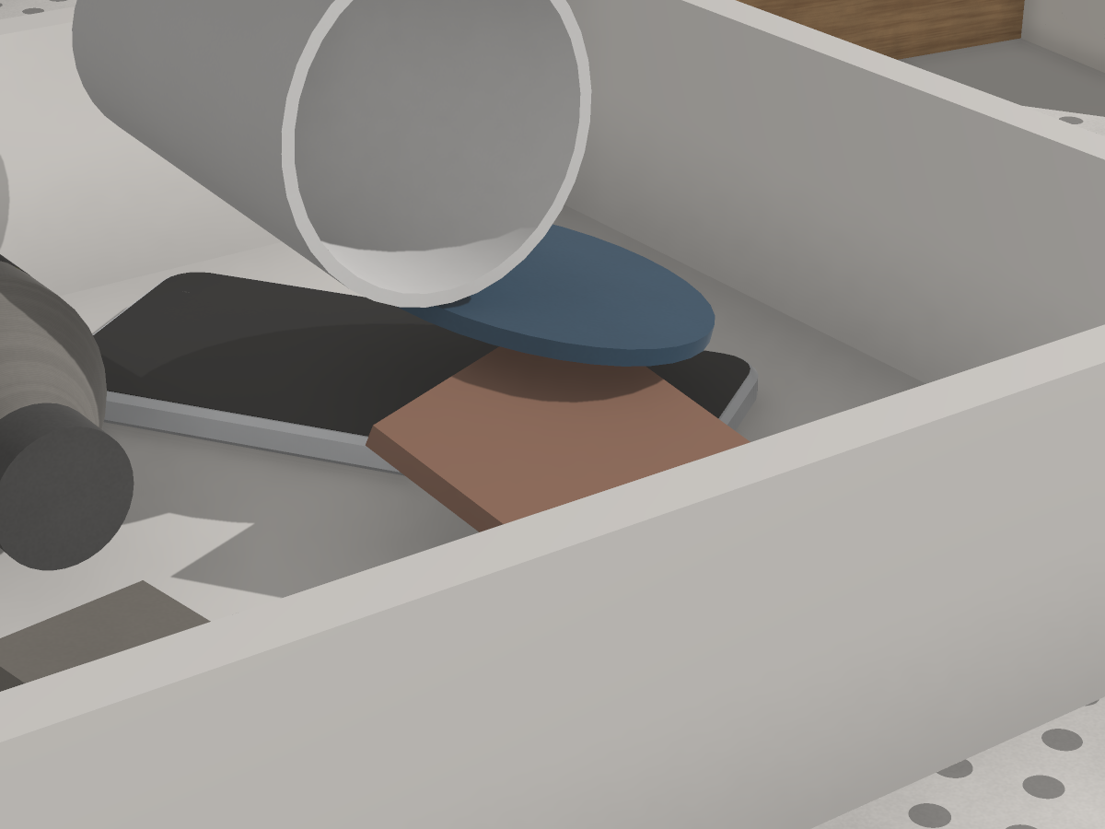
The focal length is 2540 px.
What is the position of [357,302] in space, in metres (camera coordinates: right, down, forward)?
(-0.049, -0.028, 0.637)

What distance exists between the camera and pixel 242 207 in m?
0.541

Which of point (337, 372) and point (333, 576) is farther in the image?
point (337, 372)

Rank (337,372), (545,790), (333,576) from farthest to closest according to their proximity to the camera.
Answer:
(337,372), (333,576), (545,790)

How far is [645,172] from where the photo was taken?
27.13 inches

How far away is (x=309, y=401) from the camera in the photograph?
1.918ft

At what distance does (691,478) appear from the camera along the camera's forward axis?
0.412 metres

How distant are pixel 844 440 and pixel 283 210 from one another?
14.2 cm

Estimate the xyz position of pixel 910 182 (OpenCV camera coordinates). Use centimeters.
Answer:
(8.5, -5.5, 60.5)

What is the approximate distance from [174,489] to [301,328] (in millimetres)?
75

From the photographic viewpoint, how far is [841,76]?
0.616m

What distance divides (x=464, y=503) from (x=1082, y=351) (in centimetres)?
12.8

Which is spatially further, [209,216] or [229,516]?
[209,216]

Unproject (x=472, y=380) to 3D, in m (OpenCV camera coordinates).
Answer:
(-0.017, -0.007, 0.540)

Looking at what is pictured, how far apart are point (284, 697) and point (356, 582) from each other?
0.074ft

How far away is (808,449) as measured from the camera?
1.386 ft

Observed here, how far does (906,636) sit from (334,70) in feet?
0.740

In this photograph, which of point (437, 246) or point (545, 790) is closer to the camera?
point (545, 790)

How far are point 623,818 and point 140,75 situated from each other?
0.729ft

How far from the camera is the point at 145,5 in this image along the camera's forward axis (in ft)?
1.836

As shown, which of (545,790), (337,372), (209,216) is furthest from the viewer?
(209,216)

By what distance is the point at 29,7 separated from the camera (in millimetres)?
899

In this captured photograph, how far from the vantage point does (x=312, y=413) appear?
0.579 metres
